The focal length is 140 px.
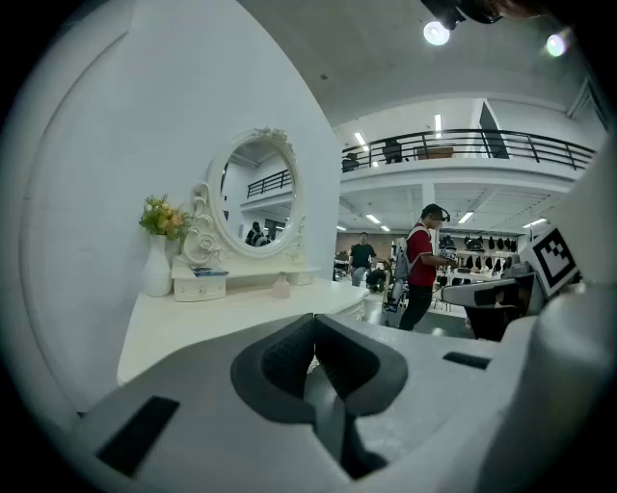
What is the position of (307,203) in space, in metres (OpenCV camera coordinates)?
(-0.018, -0.270, 0.934)

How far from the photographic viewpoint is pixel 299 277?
0.757 meters

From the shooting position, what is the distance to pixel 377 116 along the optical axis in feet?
10.963

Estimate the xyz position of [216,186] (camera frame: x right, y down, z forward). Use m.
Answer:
(-0.371, -0.233, 0.499)

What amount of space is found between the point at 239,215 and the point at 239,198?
7.8 centimetres

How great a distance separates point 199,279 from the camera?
14.83 inches

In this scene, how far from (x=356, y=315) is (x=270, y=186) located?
0.808m

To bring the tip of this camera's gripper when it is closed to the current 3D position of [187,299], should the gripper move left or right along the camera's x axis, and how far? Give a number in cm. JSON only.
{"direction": "left", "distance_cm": 38.8}

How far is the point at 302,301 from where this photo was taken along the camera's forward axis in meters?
0.539

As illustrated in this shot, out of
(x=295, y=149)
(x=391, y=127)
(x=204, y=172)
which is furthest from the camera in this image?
(x=391, y=127)

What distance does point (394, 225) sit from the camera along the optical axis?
515.6cm

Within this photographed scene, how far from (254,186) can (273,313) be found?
1.977 ft

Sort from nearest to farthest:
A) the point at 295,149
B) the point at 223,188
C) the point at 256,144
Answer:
the point at 223,188
the point at 256,144
the point at 295,149

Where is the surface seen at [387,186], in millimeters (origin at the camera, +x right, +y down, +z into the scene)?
(1542, -1169, 2598)

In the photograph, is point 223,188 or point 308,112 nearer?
point 223,188

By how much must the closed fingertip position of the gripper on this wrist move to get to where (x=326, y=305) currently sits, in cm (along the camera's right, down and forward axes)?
(5.4, 17.7, 41.2)

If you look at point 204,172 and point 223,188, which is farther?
point 223,188

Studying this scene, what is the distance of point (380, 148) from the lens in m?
2.936

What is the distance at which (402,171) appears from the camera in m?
2.352

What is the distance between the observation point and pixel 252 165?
0.651 m

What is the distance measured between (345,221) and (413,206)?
2115 mm

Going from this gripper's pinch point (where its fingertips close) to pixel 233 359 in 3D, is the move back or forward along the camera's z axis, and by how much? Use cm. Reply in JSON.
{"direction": "back", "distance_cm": 5.9}

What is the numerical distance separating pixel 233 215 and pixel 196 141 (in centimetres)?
35.2

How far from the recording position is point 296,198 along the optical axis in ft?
2.846

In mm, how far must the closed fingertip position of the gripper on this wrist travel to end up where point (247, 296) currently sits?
499

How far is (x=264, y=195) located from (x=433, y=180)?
9.445 feet
